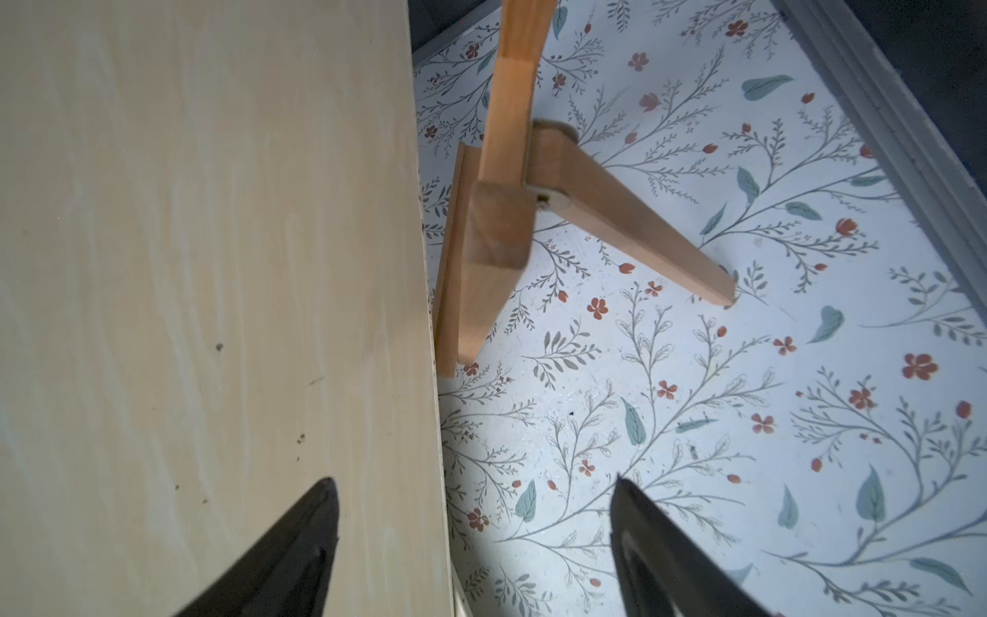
[request] If you want to line up with the pale wooden board located at x=211, y=213, is it a left or a right move?
(A) left
(B) right
[reply] A
[request] How far in the gripper's pointing direction does the pale wooden board located at x=211, y=213 lie beyond the fingertips?
(A) 11.2 cm
(B) 26.2 cm
(C) 7.3 cm
(D) 17.1 cm
[reply] C
[request] Please tell me how far I should go up or down in the gripper's own frame to center on the pale wooden board located at x=211, y=213.
(A) 5.7 cm up
(B) 5.7 cm down
[reply] A
